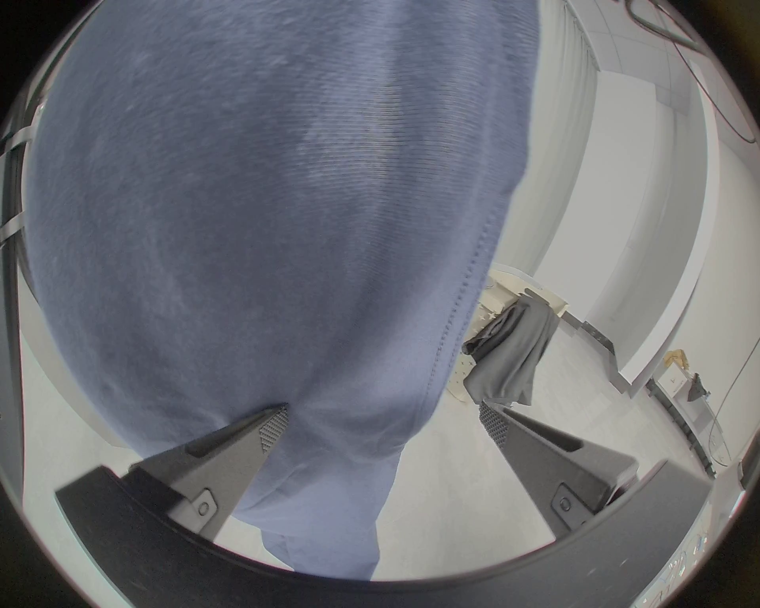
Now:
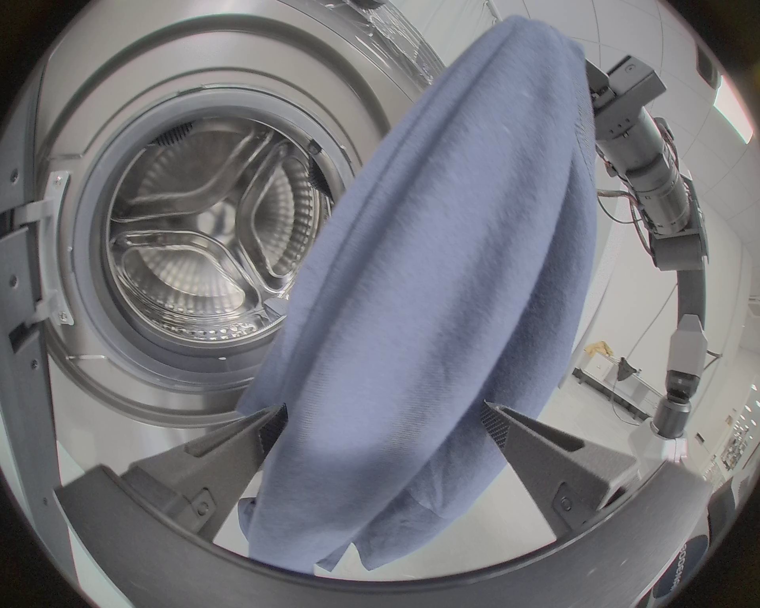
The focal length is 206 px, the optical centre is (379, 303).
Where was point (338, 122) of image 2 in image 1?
out of view
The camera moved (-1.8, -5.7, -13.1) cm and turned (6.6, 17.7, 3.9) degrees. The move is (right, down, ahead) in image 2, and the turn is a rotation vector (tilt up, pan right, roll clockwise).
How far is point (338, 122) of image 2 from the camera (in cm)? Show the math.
In image 1: out of view, so can't triangulate
Estimated depth ~ 17.4 cm
